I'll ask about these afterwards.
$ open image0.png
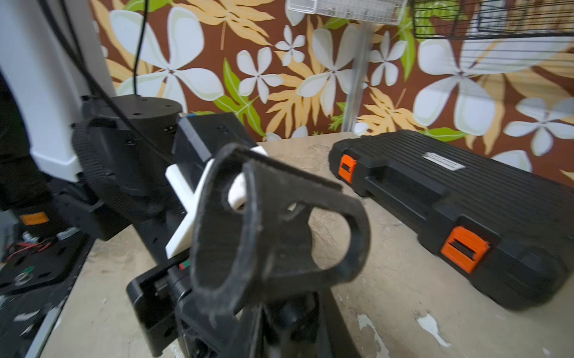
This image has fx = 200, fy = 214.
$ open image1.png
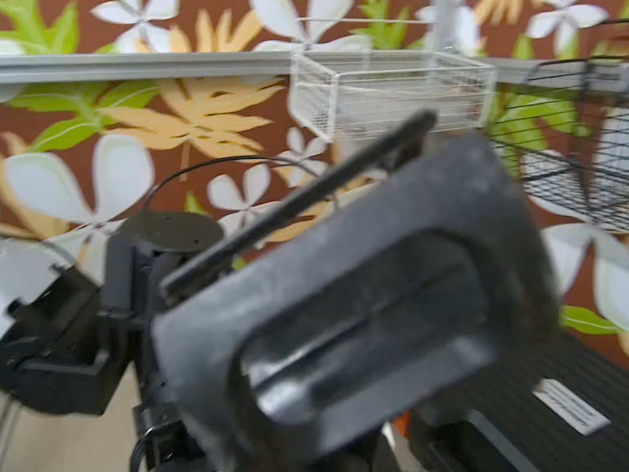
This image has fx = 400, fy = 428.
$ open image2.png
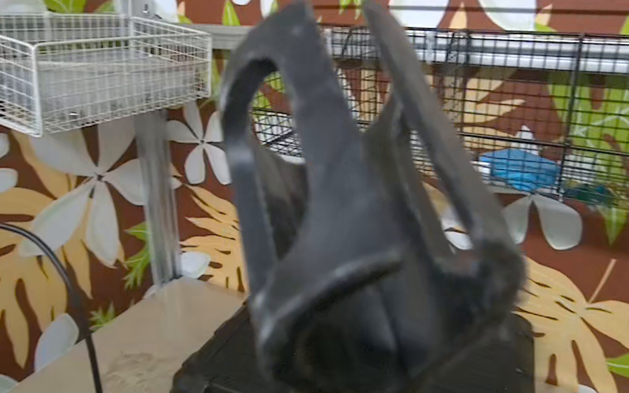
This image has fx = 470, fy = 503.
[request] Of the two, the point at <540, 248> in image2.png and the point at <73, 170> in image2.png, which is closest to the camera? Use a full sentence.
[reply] Of the point at <73, 170> in image2.png and the point at <540, 248> in image2.png, the one nearer the lens is the point at <540, 248> in image2.png.
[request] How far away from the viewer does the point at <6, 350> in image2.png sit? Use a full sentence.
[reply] The point at <6, 350> in image2.png sits 64.9 cm from the camera.
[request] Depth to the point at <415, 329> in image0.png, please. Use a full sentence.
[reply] The image puts the point at <415, 329> in image0.png at a depth of 22.1 cm.
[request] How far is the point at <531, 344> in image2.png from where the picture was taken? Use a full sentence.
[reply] From the lens, the point at <531, 344> in image2.png is about 55.1 cm away.
